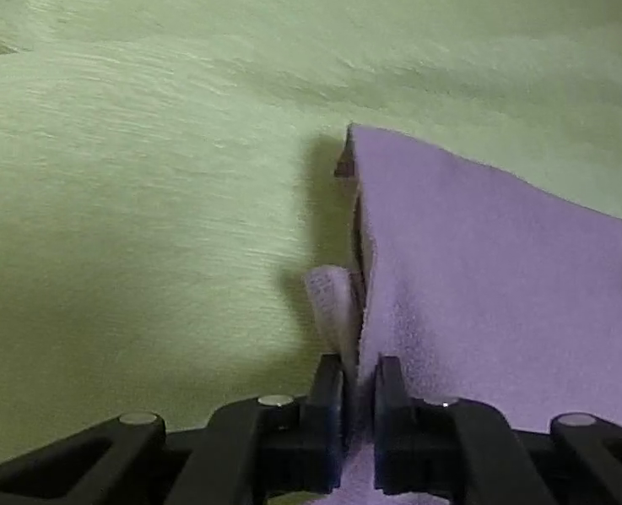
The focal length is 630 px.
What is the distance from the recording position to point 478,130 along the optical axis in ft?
0.742

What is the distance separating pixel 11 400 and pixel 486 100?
202 mm

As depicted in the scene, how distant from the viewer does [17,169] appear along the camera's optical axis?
0.702ft

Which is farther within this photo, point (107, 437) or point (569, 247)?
point (569, 247)

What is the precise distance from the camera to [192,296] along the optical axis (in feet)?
0.648

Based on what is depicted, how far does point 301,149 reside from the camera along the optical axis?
0.718ft

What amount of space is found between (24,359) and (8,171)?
71 millimetres

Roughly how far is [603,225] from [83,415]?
0.181 metres

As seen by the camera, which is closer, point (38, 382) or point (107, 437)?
point (107, 437)

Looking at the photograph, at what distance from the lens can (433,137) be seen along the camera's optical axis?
0.740 feet

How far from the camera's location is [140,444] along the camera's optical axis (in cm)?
9.0

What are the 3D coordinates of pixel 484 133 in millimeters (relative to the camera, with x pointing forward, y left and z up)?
(226, -64, 44)

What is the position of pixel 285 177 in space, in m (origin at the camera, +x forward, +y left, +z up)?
(0.215, 0.009, 0.025)

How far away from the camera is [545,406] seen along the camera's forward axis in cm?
17.6

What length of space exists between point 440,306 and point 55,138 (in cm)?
15.0

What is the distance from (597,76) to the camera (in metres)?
0.236

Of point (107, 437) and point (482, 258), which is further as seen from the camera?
point (482, 258)

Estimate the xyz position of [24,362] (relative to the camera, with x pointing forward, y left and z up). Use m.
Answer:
(0.189, 0.094, -0.036)

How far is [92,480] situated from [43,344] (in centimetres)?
12.8

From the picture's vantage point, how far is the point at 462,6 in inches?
9.69

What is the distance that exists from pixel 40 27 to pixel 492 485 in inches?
9.91
